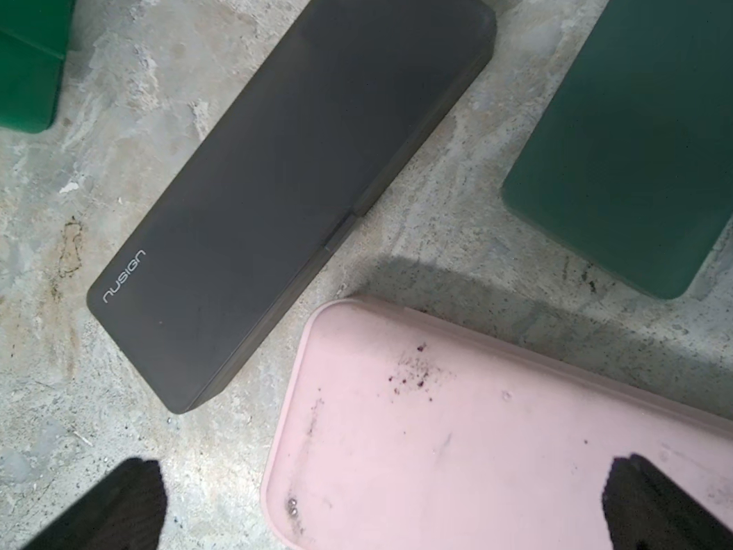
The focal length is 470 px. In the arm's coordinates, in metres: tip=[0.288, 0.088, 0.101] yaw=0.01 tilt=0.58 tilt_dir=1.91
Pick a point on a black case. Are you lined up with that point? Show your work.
Black case: pixel (385, 49)
Spot straight below the gripper: (412, 391)
Error right in the picture ~ -0.013 m
Error up in the picture ~ 0.120 m
Picture right, in the arm's axes = (cos(yaw), sin(yaw)) = (cos(0.01), sin(0.01)) = (1.000, 0.010)
Picture up, in the arm's axes = (-sin(yaw), cos(yaw)) = (-0.010, 1.000)
Move = error right * picture right + error up * picture up = -0.013 * (1.000, 0.010) + 0.120 * (-0.010, 1.000) = (-0.014, 0.120) m
New position = tip + move = (0.288, 0.088) + (-0.014, 0.120) = (0.274, 0.208) m
Length of the move = sqrt((-0.014)**2 + 0.120**2) = 0.121 m
Lined up (within 0.02 m)? 0.121 >= 0.02, so no
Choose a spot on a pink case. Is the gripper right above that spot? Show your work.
Pink case: pixel (449, 443)
Spot straight below the gripper: (412, 391)
Error right in the picture ~ 0.013 m
Error up in the picture ~ -0.015 m
Picture right, in the arm's axes = (cos(yaw), sin(yaw)) = (cos(0.01), sin(0.01)) = (1.000, 0.010)
Picture up, in the arm's axes = (-sin(yaw), cos(yaw)) = (-0.010, 1.000)
Move = error right * picture right + error up * picture up = 0.013 * (1.000, 0.010) + (-0.015) * (-0.010, 1.000) = (0.013, -0.015) m
New position = tip + move = (0.288, 0.088) + (0.013, -0.015) = (0.301, 0.073) m
Length of the move = sqrt(0.013**2 + (-0.015)**2) = 0.01985 m
Lined up (within 0.02 m)? 0.01985 < 0.02, so yes
